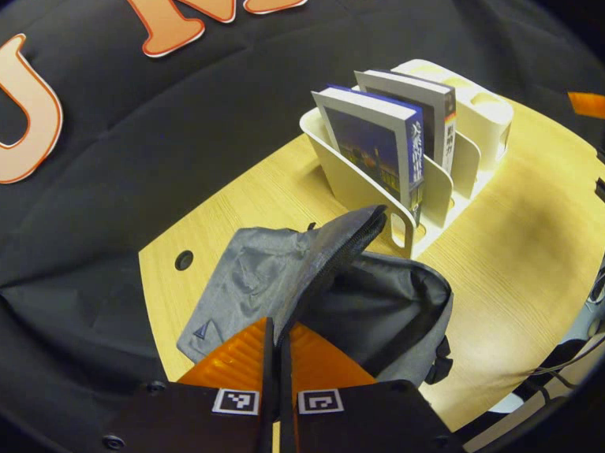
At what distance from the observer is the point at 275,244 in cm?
45.2

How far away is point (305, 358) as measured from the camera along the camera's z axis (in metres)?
0.10

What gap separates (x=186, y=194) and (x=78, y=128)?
0.33m

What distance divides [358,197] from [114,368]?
95.4 centimetres

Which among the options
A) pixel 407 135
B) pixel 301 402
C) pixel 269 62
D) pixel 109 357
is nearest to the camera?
pixel 301 402

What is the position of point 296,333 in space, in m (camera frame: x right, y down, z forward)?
(-0.002, 0.065, 0.123)

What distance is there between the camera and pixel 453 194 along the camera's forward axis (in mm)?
402

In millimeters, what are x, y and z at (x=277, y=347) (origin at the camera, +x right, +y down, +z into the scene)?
(-11, 68, 111)

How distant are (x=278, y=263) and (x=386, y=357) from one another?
9.74 inches

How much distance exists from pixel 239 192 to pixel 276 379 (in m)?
0.58

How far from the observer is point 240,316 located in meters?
0.38

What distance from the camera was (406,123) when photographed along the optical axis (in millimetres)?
227

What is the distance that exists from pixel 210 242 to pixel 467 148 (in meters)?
0.56

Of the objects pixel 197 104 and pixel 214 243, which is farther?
pixel 214 243

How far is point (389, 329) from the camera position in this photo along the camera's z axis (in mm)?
311

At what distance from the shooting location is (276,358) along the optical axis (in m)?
0.10

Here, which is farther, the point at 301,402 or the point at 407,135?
the point at 407,135

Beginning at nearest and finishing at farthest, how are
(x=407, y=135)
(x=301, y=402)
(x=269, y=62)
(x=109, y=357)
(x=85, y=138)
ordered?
1. (x=301, y=402)
2. (x=407, y=135)
3. (x=85, y=138)
4. (x=269, y=62)
5. (x=109, y=357)

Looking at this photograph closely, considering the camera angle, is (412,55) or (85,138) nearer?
(85,138)

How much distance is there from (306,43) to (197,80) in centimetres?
26.3

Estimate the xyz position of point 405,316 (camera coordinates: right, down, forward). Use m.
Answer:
(0.148, 0.142, 0.313)

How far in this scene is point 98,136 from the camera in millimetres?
335

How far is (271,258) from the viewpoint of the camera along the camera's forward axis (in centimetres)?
43.5
